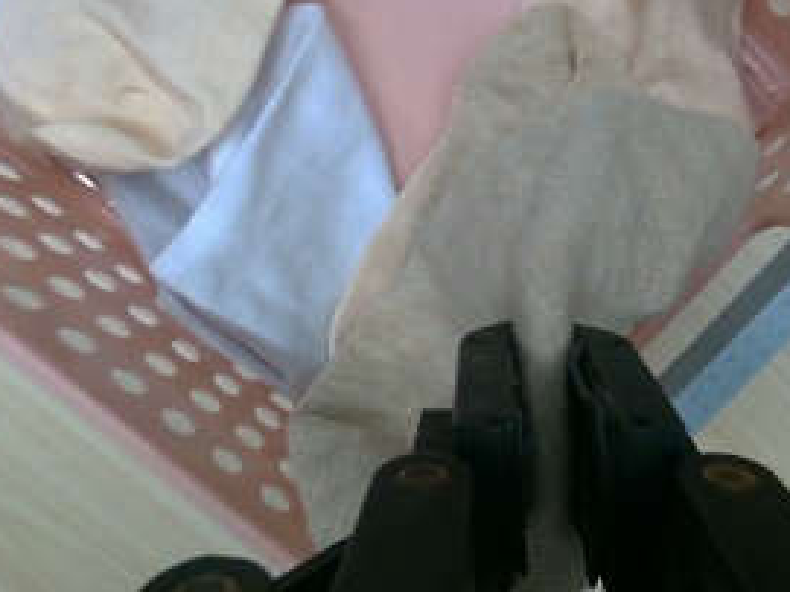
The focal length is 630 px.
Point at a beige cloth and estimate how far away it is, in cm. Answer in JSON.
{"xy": [123, 62], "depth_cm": 17.8}
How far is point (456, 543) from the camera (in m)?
0.062
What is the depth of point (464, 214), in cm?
14.9
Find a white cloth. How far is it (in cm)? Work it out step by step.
Location: (252, 223)
Edge pixels: (174, 311), (373, 128)
Apparent span = √((373 - 174)² + (311 - 128)²) = 270 px
Real span ≈ 8.3 cm
Depth = focal length × real span / apparent span = 630 × 8.3 / 270 = 19.4 cm
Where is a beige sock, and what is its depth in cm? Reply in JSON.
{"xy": [578, 205], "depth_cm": 12.9}
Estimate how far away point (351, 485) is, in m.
0.152
